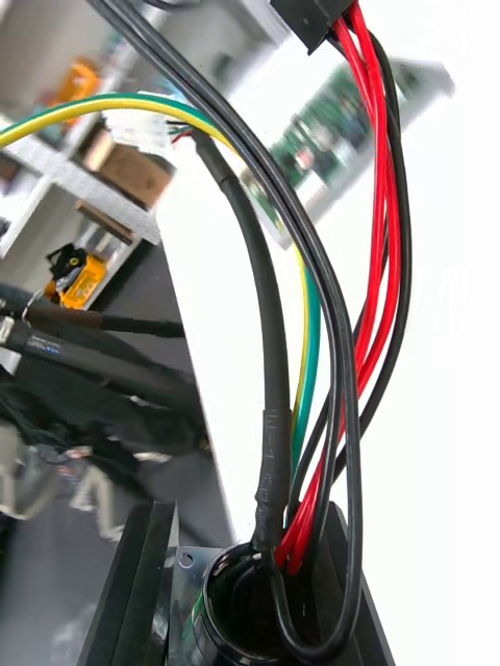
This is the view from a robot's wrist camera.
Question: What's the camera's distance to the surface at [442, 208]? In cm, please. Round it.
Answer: 46 centimeters

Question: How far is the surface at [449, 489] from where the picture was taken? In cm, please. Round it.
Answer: 34 centimeters

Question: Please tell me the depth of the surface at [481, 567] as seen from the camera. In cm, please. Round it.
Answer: 30 centimeters

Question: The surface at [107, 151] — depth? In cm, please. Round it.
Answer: 217 centimeters

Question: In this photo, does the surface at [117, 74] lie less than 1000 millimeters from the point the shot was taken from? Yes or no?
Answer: no

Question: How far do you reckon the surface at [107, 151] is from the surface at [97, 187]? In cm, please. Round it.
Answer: 20 centimeters

